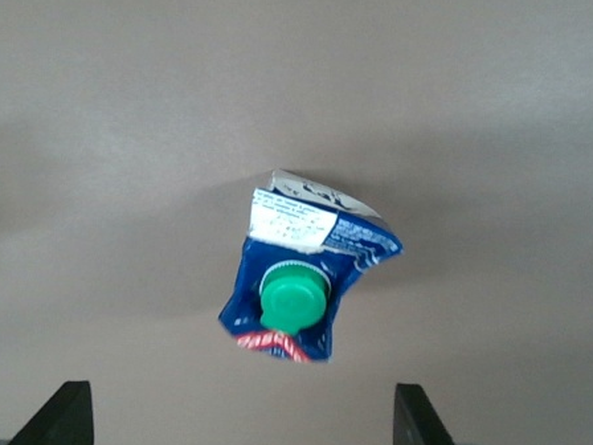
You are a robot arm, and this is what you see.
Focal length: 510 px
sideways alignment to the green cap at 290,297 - 1.7 cm to the right
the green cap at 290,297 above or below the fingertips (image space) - above
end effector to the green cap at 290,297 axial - 7.4 cm
